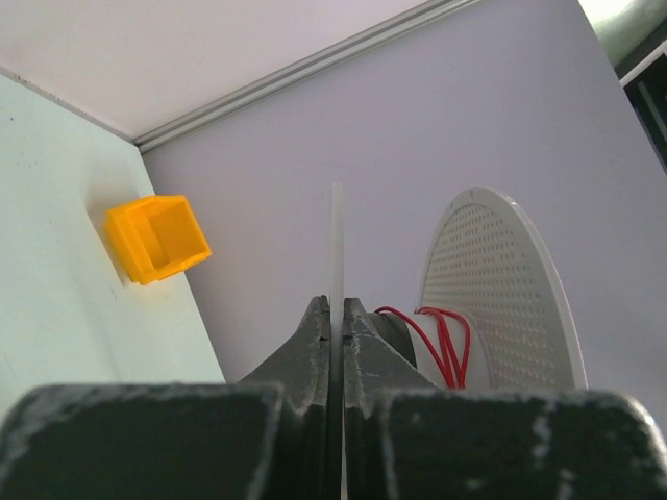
proximity winner the spot at <585, 426> vs the spot at <486, 205>:
The spot at <585, 426>.
3D distance between the spot at <604, 71> and the spot at <602, 242>:
34cm.
estimated 3D distance, the spot at <434, 200> to the spot at <115, 156>:
60cm.
camera range to the spot at <604, 71>:
86cm.
the spot at <115, 156> camera depth:
81cm.
distance the spot at <486, 205> to the spot at <415, 190>:
73cm.
distance from camera to the spot at <434, 200>:
89cm.
